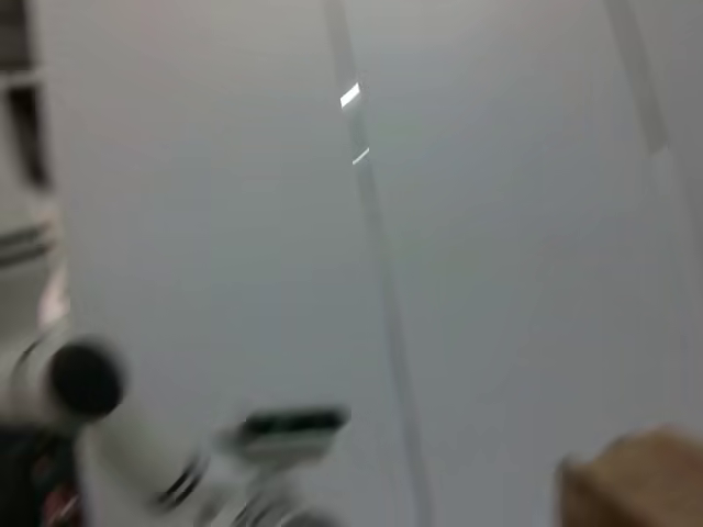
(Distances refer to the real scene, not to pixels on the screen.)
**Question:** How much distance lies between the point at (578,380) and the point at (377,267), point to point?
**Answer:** 11.6 inches.

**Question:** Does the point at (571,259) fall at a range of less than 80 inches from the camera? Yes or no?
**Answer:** Yes.

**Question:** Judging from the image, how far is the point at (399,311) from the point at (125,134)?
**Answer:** 16.1 inches.

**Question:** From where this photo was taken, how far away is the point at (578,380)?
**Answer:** 33.7 inches.

